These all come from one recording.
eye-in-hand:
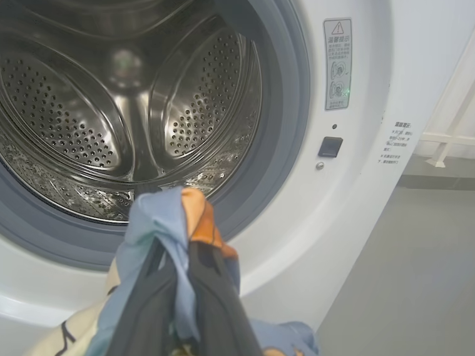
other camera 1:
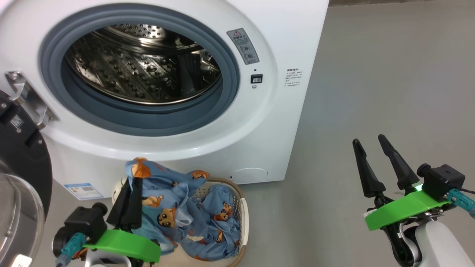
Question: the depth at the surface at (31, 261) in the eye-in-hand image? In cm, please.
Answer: about 28.9 cm

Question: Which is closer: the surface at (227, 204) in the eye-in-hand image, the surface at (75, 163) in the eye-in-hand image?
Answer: the surface at (227, 204) in the eye-in-hand image

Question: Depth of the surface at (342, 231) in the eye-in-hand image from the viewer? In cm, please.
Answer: about 39.3 cm

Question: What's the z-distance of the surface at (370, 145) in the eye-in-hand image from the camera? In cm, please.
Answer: about 34.1 cm

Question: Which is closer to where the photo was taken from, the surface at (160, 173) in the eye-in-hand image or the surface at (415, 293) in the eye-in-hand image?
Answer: the surface at (160, 173) in the eye-in-hand image

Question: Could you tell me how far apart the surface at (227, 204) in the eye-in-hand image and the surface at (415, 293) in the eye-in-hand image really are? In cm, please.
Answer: about 72.6 cm

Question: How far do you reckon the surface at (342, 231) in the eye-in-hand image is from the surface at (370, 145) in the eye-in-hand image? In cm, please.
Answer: about 11.0 cm

